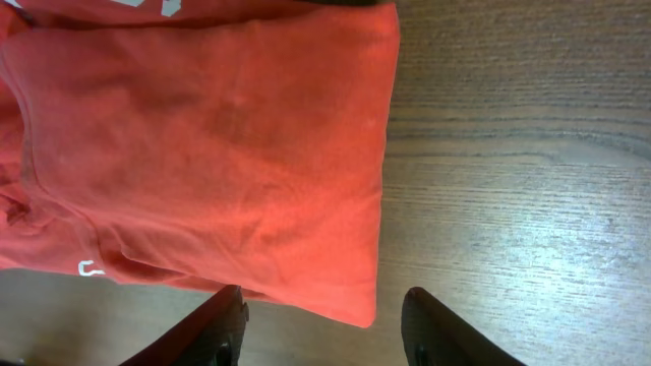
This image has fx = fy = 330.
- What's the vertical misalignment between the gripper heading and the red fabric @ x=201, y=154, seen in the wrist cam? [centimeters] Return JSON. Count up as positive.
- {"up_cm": 1.2}
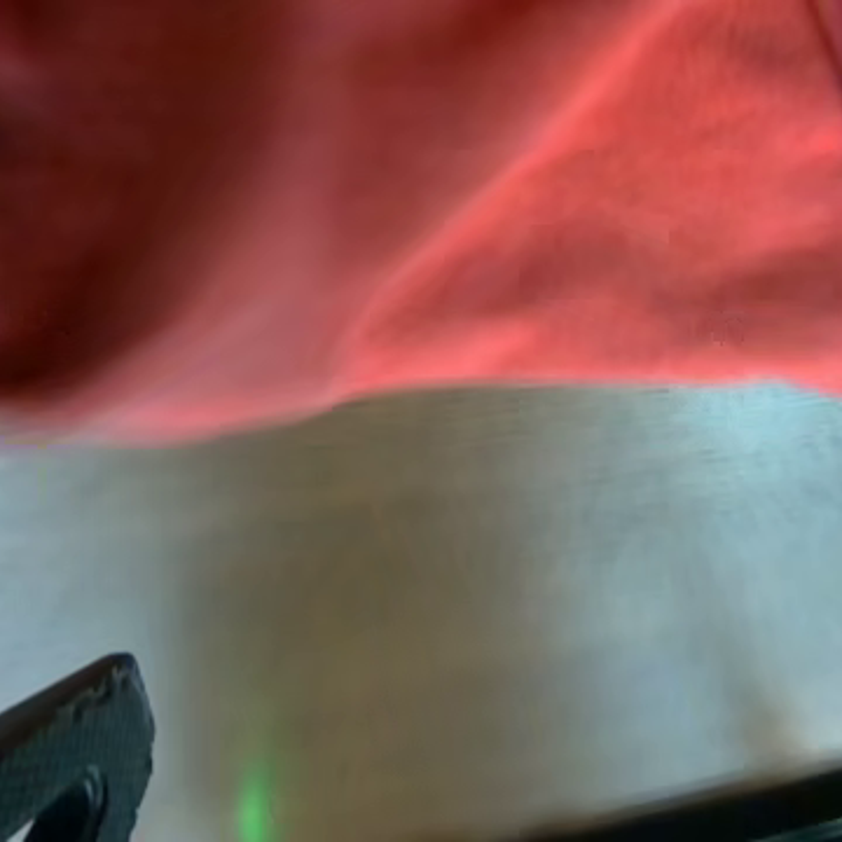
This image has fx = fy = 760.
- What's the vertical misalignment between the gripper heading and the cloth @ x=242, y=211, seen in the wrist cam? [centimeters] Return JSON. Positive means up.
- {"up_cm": 5.2}
